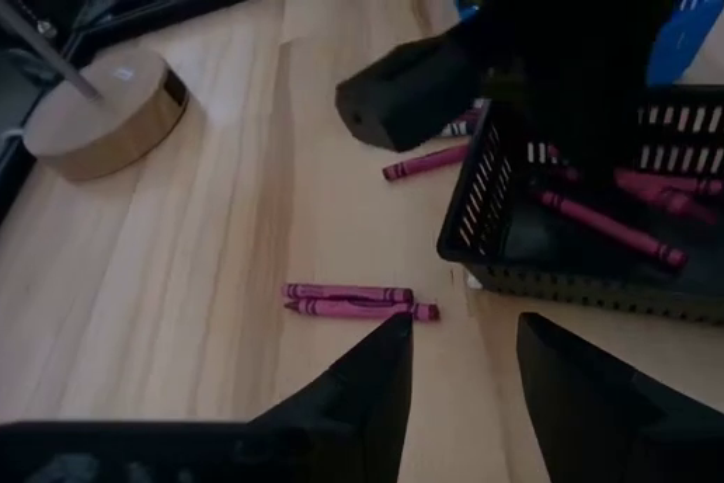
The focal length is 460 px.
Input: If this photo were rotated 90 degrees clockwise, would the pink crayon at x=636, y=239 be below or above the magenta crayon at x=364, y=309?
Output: below
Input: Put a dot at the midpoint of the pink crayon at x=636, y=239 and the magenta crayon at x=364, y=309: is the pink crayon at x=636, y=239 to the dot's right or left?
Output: right
